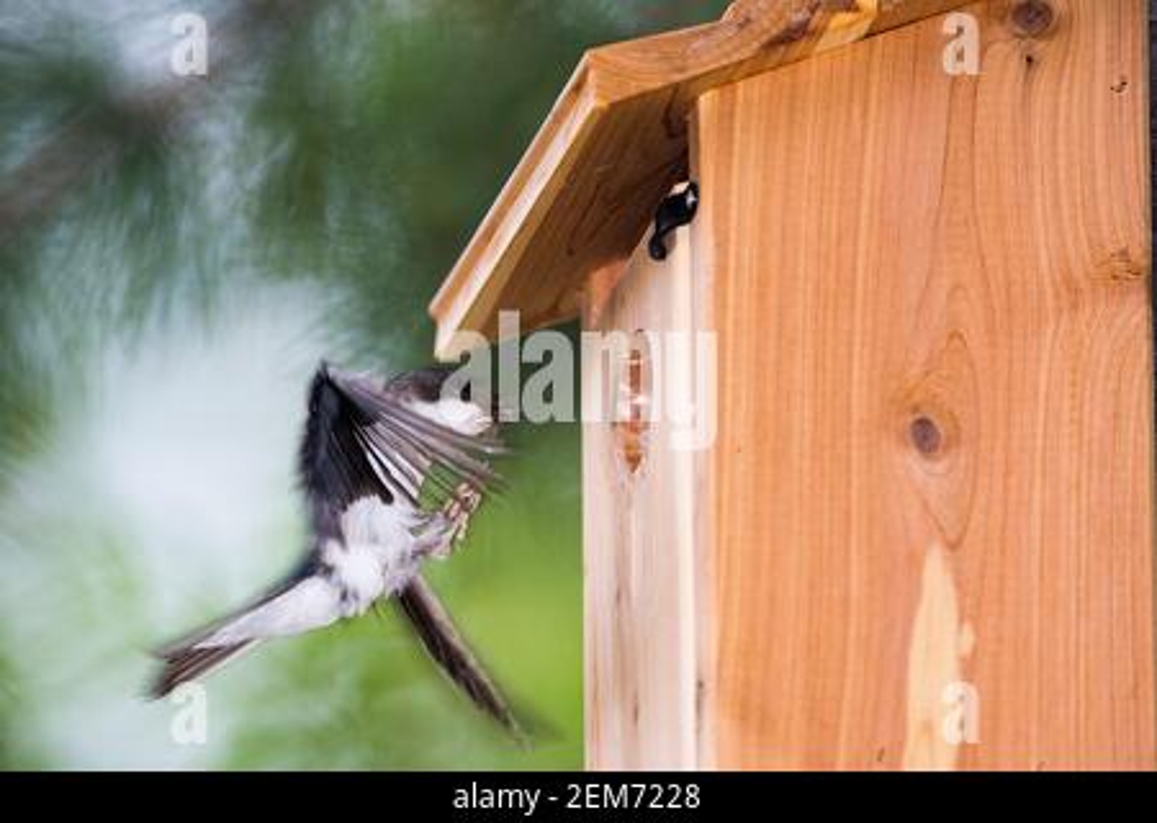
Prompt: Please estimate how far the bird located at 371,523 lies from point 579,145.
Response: 22.1 cm

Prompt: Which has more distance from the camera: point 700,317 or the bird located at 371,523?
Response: the bird located at 371,523

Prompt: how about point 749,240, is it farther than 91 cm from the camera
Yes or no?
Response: no

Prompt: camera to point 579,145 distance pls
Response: 54.2 cm

